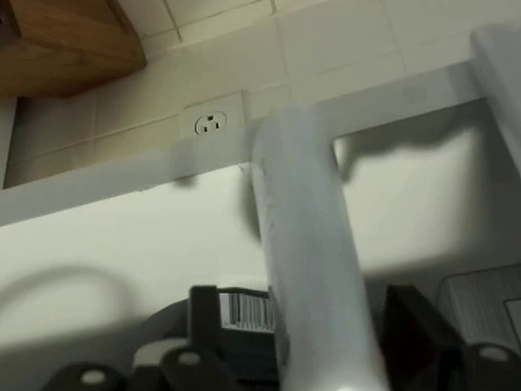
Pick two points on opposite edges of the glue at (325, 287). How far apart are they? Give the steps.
True size ≈ 2.4 cm
Edge pixels: (271, 296), (364, 282)
Size in pixels = √((364 - 271)² + (296 - 282)²) = 94 px
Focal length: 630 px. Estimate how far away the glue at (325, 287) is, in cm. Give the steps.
Depth = focal length × true size / size in pixels = 630 × 2.4 / 94 = 16.1 cm
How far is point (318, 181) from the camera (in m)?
0.179
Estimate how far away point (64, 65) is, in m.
0.591
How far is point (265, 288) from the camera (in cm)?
28.4
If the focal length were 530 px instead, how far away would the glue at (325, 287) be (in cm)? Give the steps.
Depth = focal length × true size / size in pixels = 530 × 2.4 / 94 = 13.5 cm
